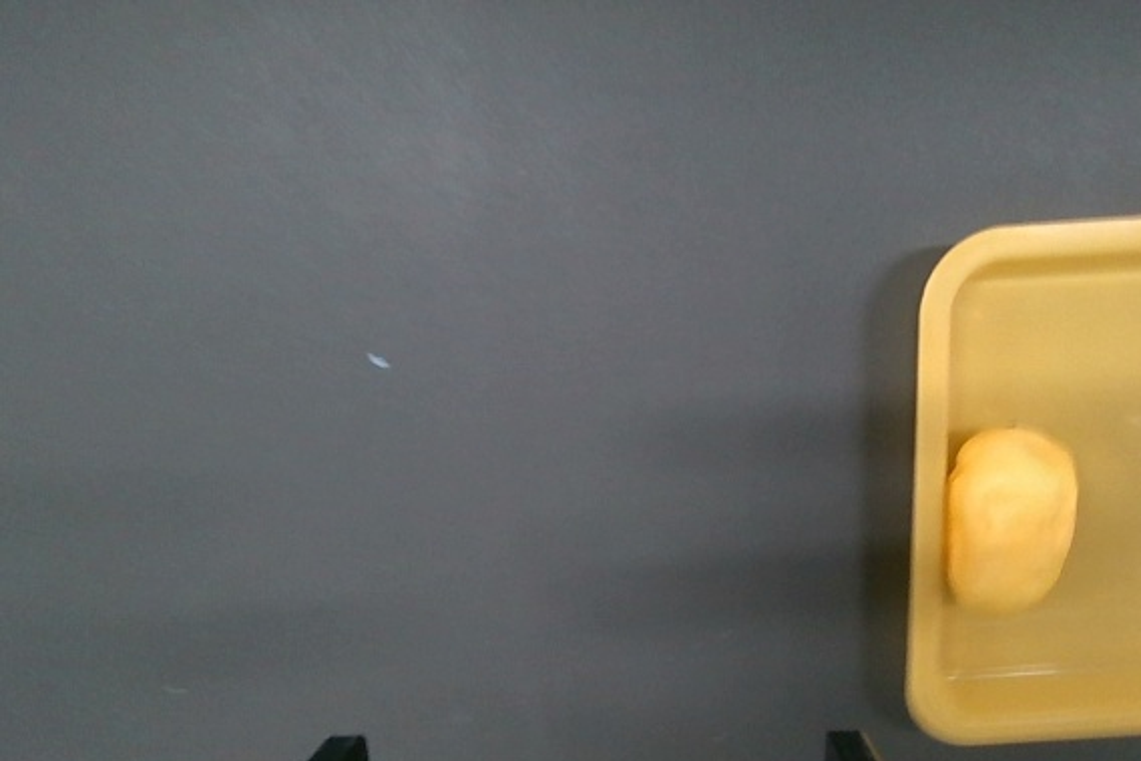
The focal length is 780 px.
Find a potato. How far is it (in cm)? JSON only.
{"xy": [1011, 486], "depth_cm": 35.7}
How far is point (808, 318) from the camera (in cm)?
38.1
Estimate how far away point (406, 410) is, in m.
0.391
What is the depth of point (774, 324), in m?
0.381
